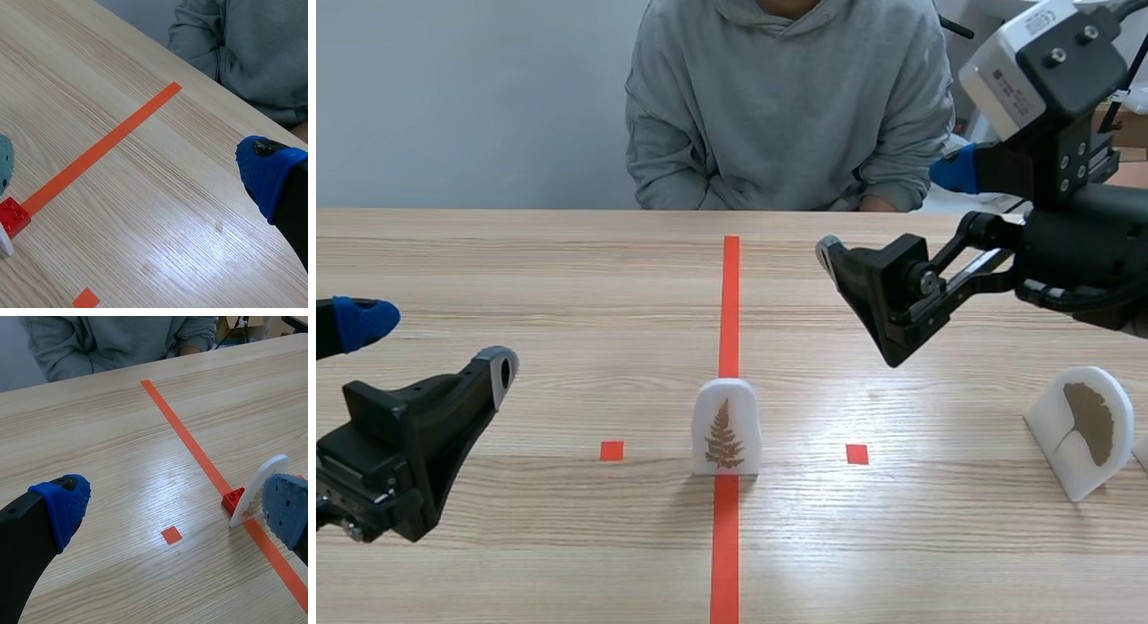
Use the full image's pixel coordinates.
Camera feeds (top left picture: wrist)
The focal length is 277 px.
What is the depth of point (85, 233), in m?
0.309
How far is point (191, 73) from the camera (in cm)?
50.1
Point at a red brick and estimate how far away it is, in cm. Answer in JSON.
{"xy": [10, 217], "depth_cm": 28.4}
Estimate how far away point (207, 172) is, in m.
0.389
